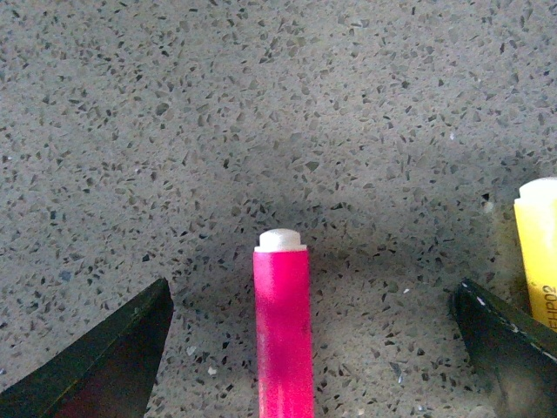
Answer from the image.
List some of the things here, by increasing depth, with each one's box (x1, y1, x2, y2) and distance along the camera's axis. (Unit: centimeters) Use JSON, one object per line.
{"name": "pink marker", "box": [253, 229, 313, 418], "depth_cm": 8.9}
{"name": "yellow glue stick", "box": [514, 177, 557, 331], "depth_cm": 9.4}

